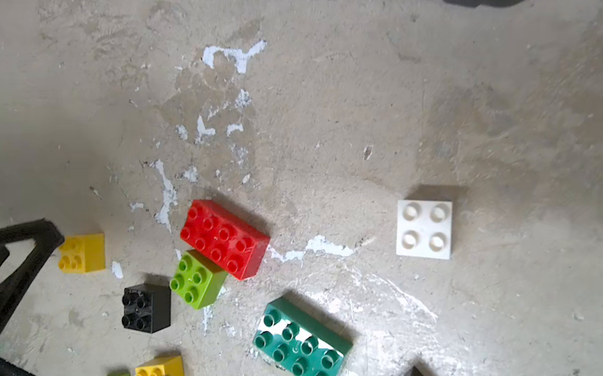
Q: Could you check if the long dark green brick is closer to the camera than 110 mm? Answer yes or no.
A: No
